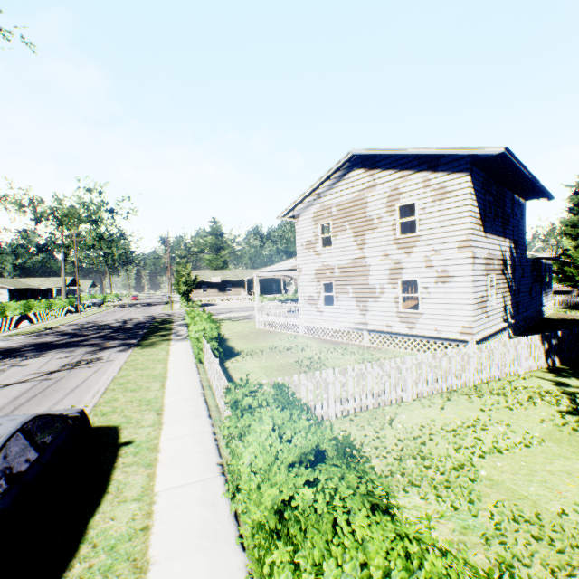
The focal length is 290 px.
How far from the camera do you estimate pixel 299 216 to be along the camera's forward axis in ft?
61.5

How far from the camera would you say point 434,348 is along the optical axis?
14117mm

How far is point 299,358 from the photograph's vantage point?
1316cm

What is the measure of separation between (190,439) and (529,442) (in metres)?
7.20

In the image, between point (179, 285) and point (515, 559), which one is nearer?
point (515, 559)

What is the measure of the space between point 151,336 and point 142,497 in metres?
17.0

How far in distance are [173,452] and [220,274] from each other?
57.8 meters

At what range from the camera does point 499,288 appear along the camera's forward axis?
46.5ft

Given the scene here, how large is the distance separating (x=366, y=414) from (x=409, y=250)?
27.9 feet

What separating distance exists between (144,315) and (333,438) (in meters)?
39.1

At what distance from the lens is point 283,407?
450cm

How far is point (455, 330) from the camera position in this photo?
1208 cm

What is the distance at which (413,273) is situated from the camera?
13.3 m

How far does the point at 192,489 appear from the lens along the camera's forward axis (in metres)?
4.89

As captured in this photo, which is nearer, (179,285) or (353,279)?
(353,279)

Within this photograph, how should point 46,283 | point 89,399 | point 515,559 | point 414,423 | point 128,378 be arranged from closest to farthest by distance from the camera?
point 515,559 → point 414,423 → point 89,399 → point 128,378 → point 46,283

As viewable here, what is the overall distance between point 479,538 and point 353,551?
3390mm

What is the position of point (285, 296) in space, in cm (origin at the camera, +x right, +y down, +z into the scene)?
(-72, 120, 5116)

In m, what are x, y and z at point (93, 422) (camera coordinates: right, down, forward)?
(-5.11, 3.46, 7.55)

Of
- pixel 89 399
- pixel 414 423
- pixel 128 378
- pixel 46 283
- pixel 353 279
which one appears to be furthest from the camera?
pixel 46 283

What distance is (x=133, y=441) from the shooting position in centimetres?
653

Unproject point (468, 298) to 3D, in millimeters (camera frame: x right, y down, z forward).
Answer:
(7199, 346, 11664)
